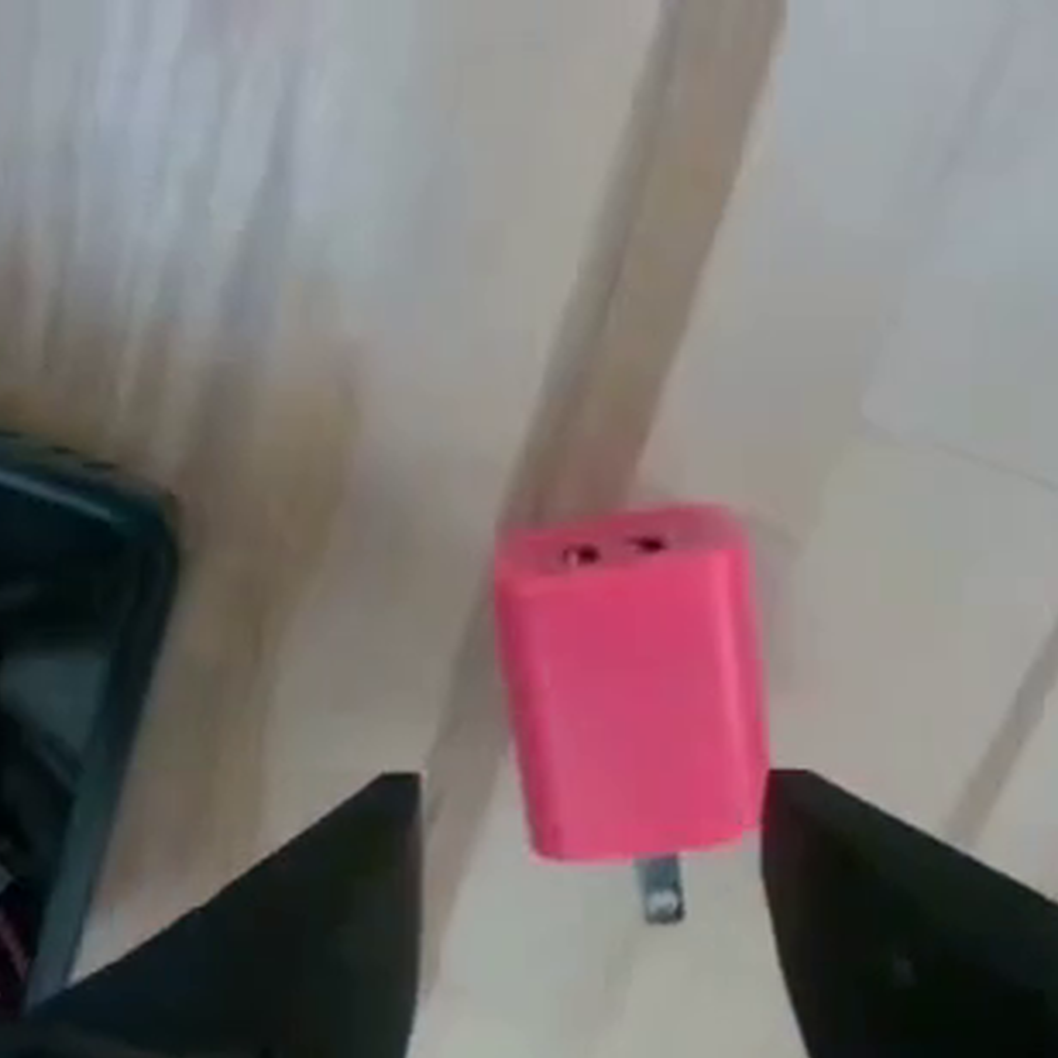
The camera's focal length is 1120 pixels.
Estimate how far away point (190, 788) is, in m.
0.183
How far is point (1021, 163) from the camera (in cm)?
14.8
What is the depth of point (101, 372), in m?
0.162
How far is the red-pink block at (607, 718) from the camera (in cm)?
13.6
